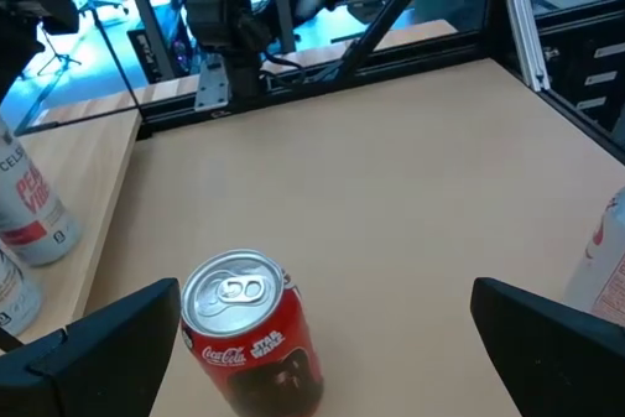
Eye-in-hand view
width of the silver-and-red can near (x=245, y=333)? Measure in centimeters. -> 5.8
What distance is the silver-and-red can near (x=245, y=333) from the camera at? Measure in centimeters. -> 19.3
